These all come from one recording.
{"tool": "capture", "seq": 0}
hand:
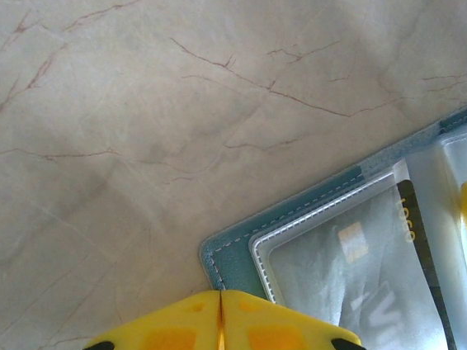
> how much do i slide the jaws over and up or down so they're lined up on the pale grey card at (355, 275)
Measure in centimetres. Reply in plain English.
Aiming the tool tip at the pale grey card at (355, 275) without moving forward requires 4.3cm to the right and 0.1cm up.
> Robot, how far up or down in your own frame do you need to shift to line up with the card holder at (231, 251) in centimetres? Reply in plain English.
According to the wrist camera, the card holder at (231, 251) sits relative to the claw's center line at 1.4cm up.
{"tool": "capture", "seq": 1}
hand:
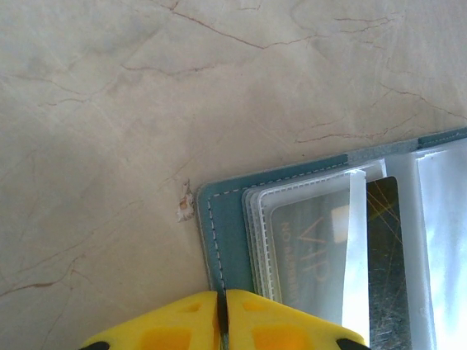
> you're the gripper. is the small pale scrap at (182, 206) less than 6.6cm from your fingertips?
yes
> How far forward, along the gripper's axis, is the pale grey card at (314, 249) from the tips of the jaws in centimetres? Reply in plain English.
The remaining forward travel before the fingers are even with the pale grey card at (314, 249) is 1.3cm.
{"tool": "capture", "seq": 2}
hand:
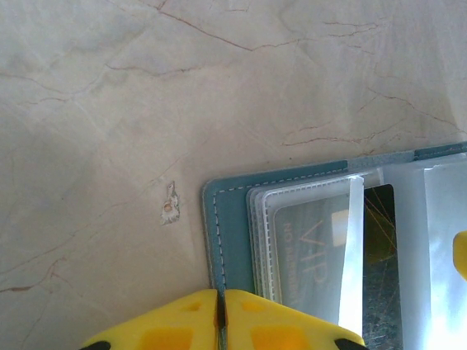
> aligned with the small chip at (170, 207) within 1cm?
no
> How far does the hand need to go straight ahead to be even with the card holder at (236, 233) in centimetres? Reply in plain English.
The along-axis distance from the fingertips to the card holder at (236, 233) works out to 0.9cm.
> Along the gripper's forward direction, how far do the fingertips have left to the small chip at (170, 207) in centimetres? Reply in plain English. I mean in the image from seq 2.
Depth-wise, along the approach, the small chip at (170, 207) lies in front of the fingers by 0.8cm.
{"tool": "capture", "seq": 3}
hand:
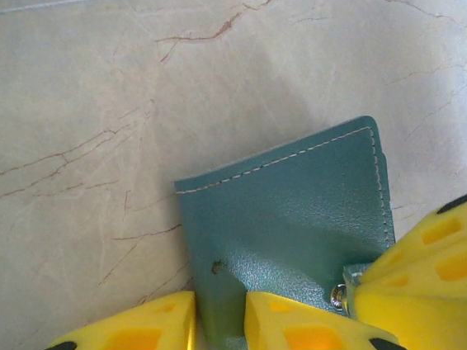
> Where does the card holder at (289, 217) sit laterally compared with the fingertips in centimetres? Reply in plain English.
The left/right gap between the gripper fingers and the card holder at (289, 217) measures 2.0cm to the right.
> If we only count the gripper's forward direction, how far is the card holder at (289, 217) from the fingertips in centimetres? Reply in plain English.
Looking down the gripper's axis, the fingertips are behind the card holder at (289, 217) by 1.2cm.
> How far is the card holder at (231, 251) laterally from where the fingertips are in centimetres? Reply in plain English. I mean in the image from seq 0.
To line the gripper up with the card holder at (231, 251), it needs to move 0.3cm to the right.
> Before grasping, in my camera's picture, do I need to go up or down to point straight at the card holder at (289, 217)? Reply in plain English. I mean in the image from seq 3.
To be aimed dead at the card holder at (289, 217), I should move in my camera view up.
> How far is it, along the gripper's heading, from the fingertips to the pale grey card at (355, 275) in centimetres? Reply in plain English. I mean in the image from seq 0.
Along the tool axis, the pale grey card at (355, 275) sits beyond the tool tip by 1.2cm.
